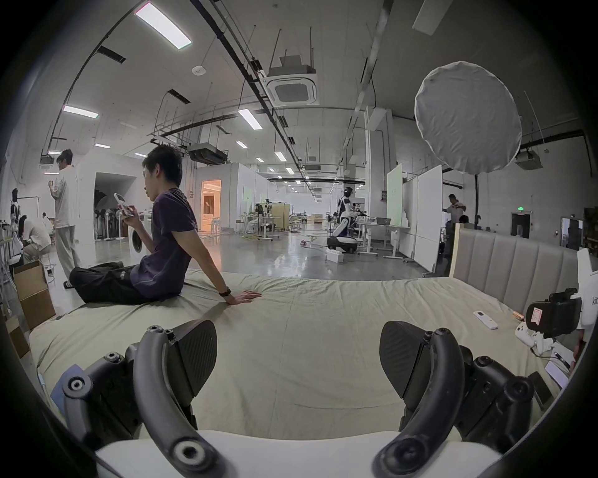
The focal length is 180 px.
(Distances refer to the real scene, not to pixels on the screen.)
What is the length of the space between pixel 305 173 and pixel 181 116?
5.93m

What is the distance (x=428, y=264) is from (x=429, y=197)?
115.4 centimetres

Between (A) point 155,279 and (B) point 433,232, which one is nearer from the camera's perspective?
(A) point 155,279

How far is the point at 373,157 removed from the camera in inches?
214.23

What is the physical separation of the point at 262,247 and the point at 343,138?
569.0cm

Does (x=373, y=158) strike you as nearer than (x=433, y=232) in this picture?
No

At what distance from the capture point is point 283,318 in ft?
1.98

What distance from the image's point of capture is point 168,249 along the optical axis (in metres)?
0.56

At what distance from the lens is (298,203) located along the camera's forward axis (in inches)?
299.82

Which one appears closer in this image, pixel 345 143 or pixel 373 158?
pixel 373 158

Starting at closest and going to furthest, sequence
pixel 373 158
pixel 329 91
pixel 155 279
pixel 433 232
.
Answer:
pixel 155 279, pixel 433 232, pixel 329 91, pixel 373 158

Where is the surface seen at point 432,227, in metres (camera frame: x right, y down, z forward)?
(2.221, -0.214, 2.410)

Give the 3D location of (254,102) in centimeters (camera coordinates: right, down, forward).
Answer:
(-131.5, -402.0, 408.3)

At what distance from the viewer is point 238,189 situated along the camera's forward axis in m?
6.84

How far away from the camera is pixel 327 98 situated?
4.76 metres

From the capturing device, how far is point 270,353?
0.41 meters

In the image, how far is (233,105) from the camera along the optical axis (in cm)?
445.9

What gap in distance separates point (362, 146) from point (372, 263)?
214.38 inches

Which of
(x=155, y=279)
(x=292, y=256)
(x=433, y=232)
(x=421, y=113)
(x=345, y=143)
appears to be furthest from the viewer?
(x=345, y=143)

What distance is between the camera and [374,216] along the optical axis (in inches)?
218.17

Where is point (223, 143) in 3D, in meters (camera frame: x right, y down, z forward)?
(-3.273, -4.167, 6.504)

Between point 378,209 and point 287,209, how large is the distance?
3.64 m

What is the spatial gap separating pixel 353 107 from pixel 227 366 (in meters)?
7.24
